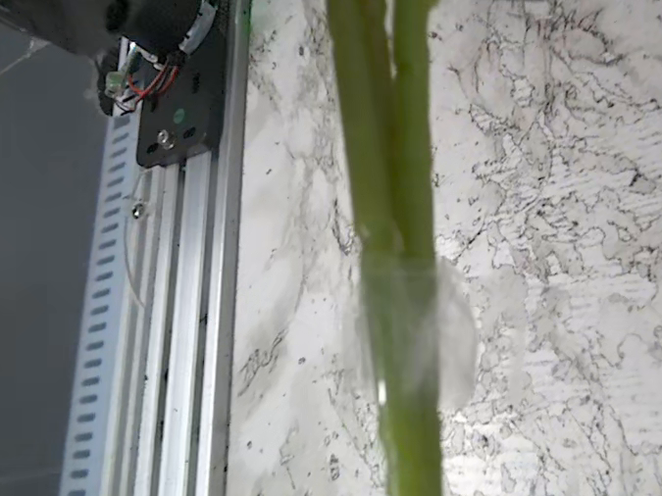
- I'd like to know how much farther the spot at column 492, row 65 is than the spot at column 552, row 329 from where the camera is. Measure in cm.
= 5.5
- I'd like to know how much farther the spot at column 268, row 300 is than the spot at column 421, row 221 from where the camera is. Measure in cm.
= 29.7
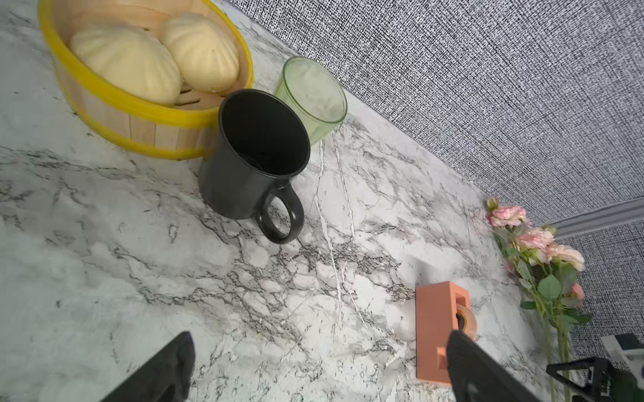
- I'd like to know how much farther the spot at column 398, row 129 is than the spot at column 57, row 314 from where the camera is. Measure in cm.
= 40.0
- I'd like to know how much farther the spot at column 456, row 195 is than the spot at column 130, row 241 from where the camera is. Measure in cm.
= 36.4
